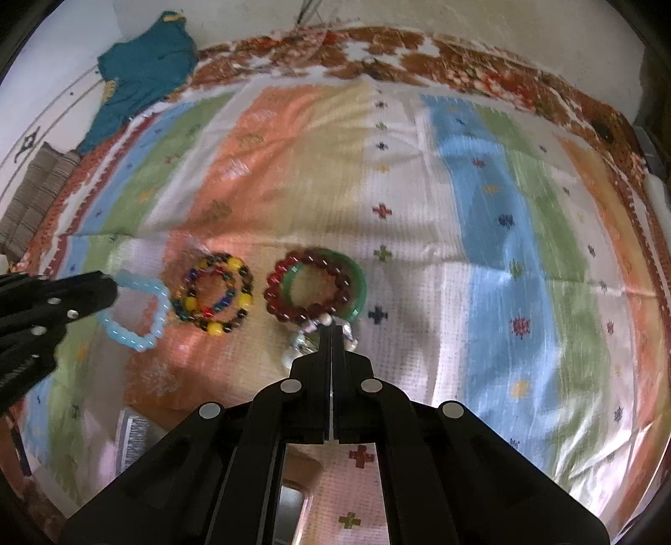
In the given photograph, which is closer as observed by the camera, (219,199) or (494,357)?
(494,357)

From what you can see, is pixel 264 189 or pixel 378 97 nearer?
pixel 264 189

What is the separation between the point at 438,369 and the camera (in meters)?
0.182

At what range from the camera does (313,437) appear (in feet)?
0.202

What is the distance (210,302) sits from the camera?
0.223 metres

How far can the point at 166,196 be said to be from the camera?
0.937 feet

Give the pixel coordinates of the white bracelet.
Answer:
(304, 341)

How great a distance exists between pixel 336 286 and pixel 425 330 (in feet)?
0.270

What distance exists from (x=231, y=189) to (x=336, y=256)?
16.7cm

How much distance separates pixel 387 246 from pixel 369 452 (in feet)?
0.567

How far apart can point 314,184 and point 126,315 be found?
25.7 centimetres

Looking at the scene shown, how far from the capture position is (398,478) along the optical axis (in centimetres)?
4.2

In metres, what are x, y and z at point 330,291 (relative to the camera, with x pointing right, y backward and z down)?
(-0.004, -0.220, 0.014)

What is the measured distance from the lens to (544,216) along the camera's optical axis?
25.3 cm

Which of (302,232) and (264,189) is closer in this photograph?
(302,232)

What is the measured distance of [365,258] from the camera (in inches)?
8.93

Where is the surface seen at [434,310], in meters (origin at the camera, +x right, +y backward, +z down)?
(0.081, -0.199, 0.029)

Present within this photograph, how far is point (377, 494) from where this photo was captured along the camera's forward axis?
0.136m
